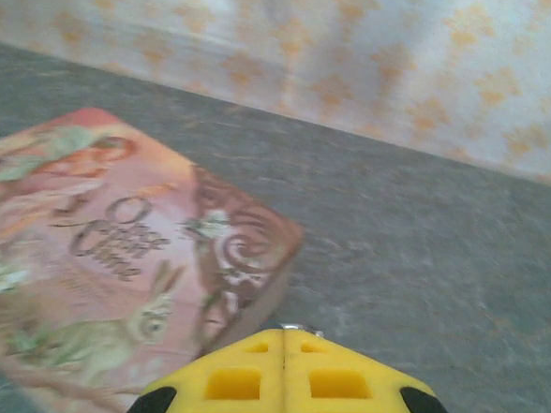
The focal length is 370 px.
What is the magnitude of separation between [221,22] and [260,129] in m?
0.165

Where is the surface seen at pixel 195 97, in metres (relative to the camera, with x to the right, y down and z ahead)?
(-0.119, -0.162, 0.550)

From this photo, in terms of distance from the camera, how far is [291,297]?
0.325 metres

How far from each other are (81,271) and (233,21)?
16.58 inches

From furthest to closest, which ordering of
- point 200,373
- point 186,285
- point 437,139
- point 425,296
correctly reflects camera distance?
point 437,139, point 425,296, point 186,285, point 200,373

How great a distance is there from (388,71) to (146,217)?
399mm

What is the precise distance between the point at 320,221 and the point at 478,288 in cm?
17.2

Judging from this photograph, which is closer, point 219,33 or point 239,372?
point 239,372

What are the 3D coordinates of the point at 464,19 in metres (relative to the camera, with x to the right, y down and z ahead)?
(0.233, -0.231, 0.442)

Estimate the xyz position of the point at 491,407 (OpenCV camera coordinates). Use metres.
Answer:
(0.167, 0.156, 0.275)

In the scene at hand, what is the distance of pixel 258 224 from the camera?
0.874 feet

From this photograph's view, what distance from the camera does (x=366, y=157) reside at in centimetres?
49.5

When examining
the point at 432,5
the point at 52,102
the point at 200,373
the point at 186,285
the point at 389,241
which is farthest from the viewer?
the point at 52,102

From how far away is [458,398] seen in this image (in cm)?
27.7

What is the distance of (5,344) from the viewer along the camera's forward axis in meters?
0.188

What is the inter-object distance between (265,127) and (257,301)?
0.329m

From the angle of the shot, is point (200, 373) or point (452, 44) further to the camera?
point (452, 44)

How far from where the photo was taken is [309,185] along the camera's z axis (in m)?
0.438

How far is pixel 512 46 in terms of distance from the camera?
44.7 centimetres

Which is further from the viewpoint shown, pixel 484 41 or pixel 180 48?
pixel 180 48

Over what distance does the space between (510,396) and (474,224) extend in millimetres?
199

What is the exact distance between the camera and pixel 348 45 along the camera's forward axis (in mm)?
496

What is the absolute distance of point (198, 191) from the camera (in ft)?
0.933
